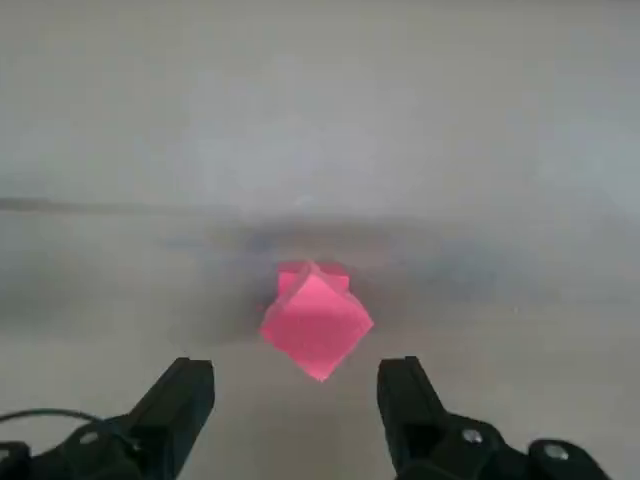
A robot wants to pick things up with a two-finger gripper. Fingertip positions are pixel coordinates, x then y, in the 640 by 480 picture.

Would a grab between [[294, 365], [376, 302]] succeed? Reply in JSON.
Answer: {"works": true}

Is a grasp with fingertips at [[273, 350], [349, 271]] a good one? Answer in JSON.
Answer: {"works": true}

